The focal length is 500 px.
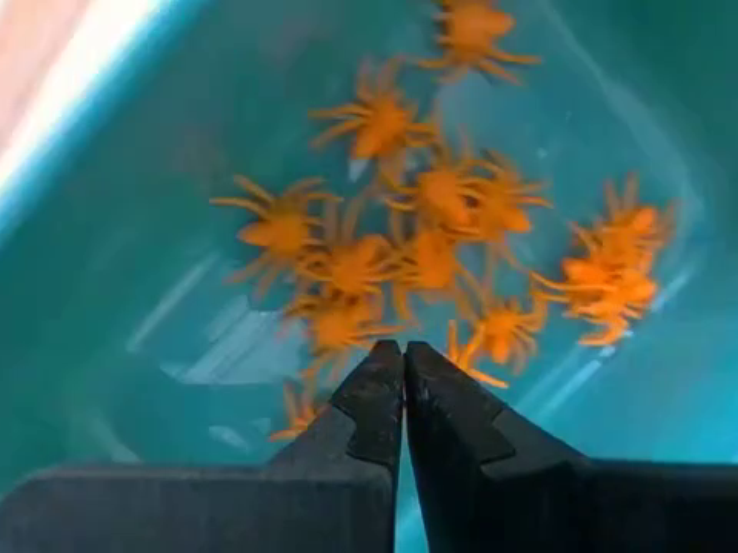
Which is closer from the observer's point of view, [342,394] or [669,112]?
[342,394]

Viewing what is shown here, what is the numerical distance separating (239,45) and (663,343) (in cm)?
14.0

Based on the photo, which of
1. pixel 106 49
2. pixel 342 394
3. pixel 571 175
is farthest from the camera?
pixel 571 175

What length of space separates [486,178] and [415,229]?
0.074 feet

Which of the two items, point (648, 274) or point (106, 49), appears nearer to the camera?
point (106, 49)

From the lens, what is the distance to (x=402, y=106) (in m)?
0.12

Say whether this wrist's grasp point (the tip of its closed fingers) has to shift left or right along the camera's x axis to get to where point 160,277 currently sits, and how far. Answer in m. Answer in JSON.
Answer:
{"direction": "left", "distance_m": 0.062}

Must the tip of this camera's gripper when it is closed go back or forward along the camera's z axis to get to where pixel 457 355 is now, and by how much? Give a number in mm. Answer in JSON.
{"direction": "forward", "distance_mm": 37}

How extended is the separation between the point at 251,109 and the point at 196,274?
1.72 inches

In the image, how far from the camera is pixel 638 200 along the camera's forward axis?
14.1 centimetres

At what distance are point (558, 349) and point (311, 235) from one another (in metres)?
0.08

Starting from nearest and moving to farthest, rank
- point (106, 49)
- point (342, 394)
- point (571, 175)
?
point (342, 394) < point (106, 49) < point (571, 175)

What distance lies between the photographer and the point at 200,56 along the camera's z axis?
115mm

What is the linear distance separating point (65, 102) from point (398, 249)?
8.8 cm

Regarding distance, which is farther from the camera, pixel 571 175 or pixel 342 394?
pixel 571 175

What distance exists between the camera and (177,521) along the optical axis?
3.5 centimetres

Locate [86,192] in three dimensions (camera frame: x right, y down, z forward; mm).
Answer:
(-69, -21, 121)

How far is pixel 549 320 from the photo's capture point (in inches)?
5.74

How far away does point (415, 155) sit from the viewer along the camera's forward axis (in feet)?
0.41

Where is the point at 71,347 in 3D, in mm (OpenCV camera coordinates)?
(-79, 19, 131)

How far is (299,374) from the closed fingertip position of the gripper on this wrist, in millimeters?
43

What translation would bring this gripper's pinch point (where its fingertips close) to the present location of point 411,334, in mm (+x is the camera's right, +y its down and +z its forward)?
(4, -4, 32)

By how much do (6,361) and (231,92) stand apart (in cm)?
9.2

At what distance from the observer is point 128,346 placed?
131mm

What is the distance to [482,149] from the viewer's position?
129mm

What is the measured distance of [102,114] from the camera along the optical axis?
0.12 m

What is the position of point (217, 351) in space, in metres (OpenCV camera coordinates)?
(-0.041, 0.020, 0.135)
